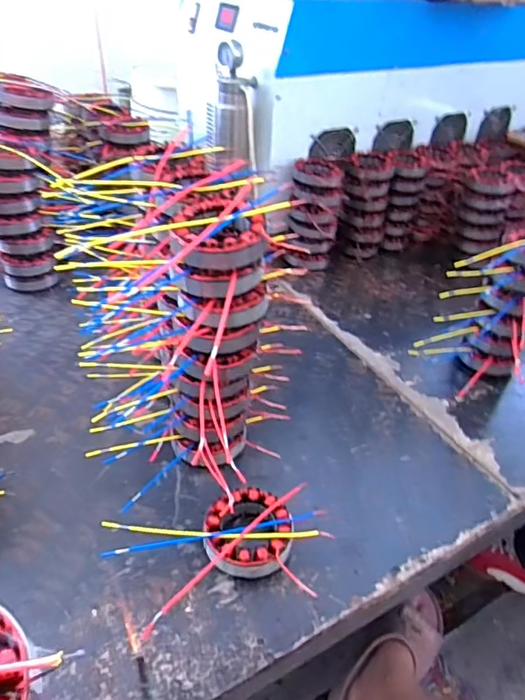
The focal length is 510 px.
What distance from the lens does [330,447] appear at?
62.6 cm

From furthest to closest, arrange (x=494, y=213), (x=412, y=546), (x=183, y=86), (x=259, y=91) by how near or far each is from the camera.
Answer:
(x=183, y=86), (x=494, y=213), (x=259, y=91), (x=412, y=546)

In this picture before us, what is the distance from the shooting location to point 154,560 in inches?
19.70

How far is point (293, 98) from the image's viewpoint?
2.776ft

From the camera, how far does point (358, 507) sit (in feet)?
1.844

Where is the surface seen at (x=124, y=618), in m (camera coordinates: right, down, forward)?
(-0.122, 0.237, 0.453)

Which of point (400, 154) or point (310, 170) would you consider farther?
point (400, 154)

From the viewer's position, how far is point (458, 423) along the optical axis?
2.194 ft

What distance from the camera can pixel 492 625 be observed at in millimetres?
999

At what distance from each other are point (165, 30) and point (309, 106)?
808mm

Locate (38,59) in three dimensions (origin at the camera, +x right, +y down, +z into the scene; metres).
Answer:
(-0.696, -0.901, 1.595)

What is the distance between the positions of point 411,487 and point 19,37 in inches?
68.89

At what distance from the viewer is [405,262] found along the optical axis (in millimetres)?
1053

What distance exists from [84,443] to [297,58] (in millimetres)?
663

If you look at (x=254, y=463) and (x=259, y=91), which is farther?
(x=259, y=91)

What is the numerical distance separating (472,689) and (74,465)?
0.819 meters

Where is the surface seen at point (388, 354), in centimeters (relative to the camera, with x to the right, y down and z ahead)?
(19.1, 0.6, 78.2)

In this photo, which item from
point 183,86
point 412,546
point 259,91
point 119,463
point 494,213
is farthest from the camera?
point 183,86

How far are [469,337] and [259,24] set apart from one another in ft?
1.984

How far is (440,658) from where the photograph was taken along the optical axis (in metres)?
0.942

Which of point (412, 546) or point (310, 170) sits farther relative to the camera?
point (310, 170)

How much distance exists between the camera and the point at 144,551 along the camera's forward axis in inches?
19.99

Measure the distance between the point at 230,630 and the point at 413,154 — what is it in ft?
3.005
